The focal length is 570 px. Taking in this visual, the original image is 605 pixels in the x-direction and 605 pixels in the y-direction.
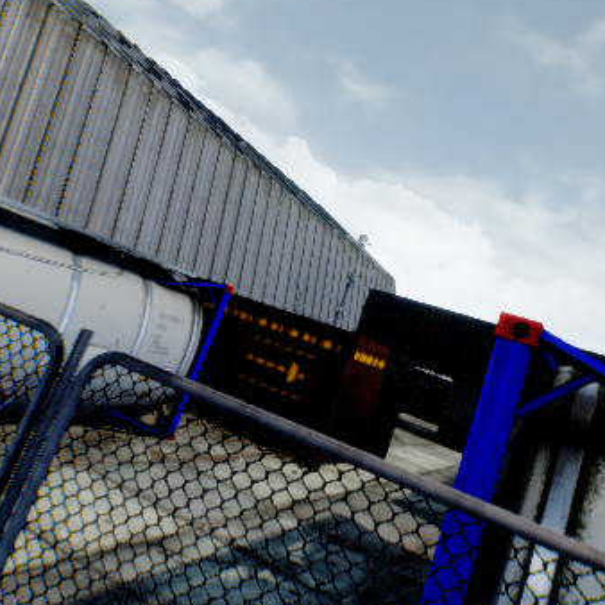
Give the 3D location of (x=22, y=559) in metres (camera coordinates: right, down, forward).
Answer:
(-2.34, 2.16, 5.76)

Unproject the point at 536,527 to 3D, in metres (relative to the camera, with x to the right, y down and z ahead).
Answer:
(0.87, 0.82, 2.12)

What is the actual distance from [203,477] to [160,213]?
21088 millimetres

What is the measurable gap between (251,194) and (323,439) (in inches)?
1349

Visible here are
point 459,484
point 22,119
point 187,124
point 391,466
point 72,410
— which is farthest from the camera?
point 187,124

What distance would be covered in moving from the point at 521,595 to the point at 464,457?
0.66 m

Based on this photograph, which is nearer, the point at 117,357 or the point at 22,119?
the point at 117,357

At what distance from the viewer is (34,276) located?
8.29 metres

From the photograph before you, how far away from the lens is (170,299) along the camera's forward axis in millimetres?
10747

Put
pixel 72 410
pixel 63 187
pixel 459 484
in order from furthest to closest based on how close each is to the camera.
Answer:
pixel 63 187
pixel 72 410
pixel 459 484

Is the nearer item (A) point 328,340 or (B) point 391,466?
(B) point 391,466

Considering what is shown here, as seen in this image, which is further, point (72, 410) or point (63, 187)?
point (63, 187)

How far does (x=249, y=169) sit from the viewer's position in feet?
116

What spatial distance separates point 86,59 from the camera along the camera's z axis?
80.0 feet

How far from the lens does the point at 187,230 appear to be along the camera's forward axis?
30.9 meters

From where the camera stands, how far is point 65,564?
5.88 metres

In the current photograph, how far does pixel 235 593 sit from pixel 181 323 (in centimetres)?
554

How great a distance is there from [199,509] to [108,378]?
9.10 ft

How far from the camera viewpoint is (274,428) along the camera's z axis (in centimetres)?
267

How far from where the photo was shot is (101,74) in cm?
2495

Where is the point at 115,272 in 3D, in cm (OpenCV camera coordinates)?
(-285, -54, 965)

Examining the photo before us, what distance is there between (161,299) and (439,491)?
8.76 m

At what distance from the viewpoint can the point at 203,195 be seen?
3178 centimetres
